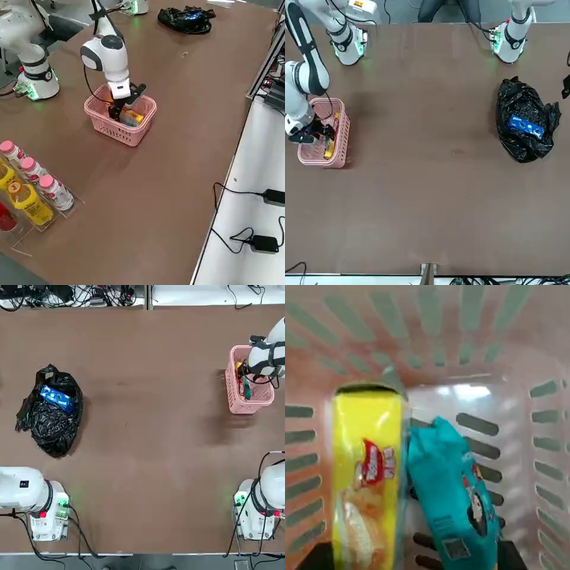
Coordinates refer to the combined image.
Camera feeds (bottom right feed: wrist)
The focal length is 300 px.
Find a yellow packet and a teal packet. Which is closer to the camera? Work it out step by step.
Yellow packet: pixel (368, 509), depth ≈ 14.0 cm
Teal packet: pixel (456, 509), depth ≈ 18.6 cm
Depths: 14.0 < 18.6
Closer: yellow packet
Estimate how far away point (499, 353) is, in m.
0.182
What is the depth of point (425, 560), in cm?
23.9
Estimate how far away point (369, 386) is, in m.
0.145
